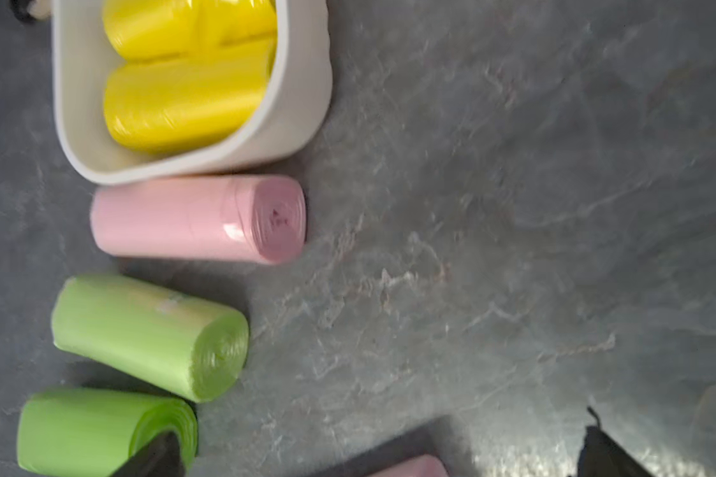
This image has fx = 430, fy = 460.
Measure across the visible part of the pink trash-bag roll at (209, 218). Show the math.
Physical size ≈ 13.1 cm
Edge pixels: (91, 216), (304, 220)
Size in pixels = √((304 - 91)² + (220 - 216)²) = 213 px
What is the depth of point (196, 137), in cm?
24.3
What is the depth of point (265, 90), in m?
0.211
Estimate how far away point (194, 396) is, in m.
0.229
